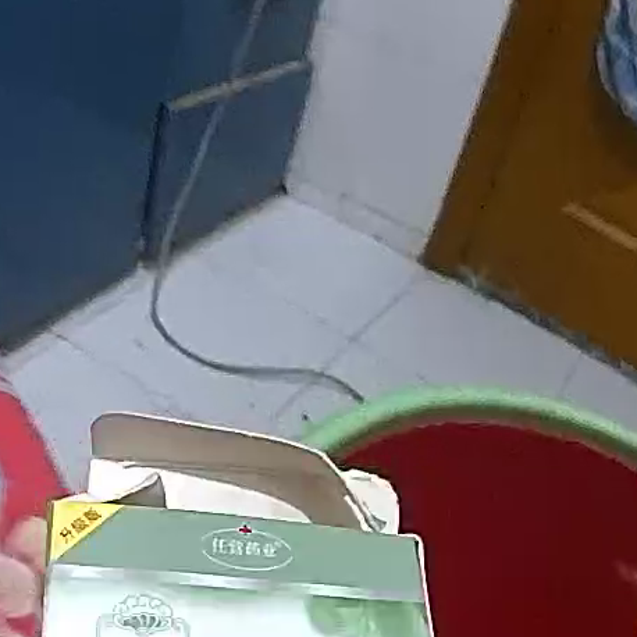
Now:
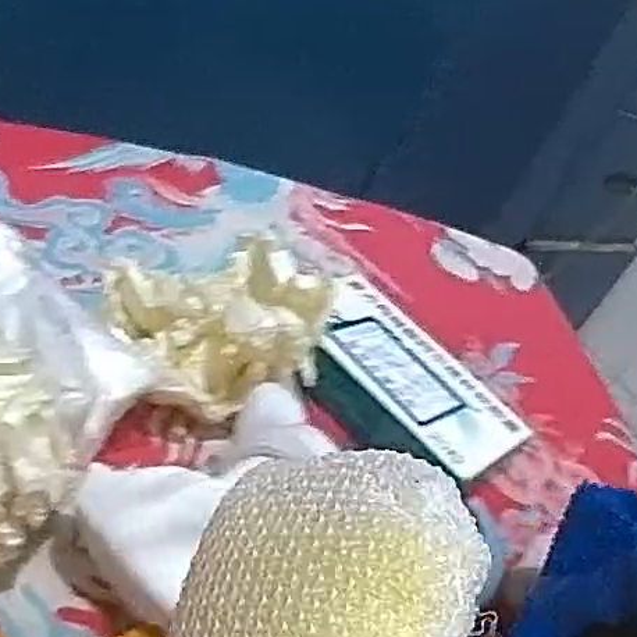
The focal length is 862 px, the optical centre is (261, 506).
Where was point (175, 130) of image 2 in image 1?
out of view
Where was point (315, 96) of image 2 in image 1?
out of view
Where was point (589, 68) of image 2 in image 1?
out of view
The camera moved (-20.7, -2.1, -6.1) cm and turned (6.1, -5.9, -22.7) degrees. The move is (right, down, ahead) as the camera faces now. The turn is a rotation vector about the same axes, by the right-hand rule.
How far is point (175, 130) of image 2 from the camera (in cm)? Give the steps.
In image 1: out of view, so can't triangulate
Depth by eye ≈ 65.6 cm
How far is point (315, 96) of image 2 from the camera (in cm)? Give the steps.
In image 1: out of view, so can't triangulate
Depth by eye ≈ 70.7 cm
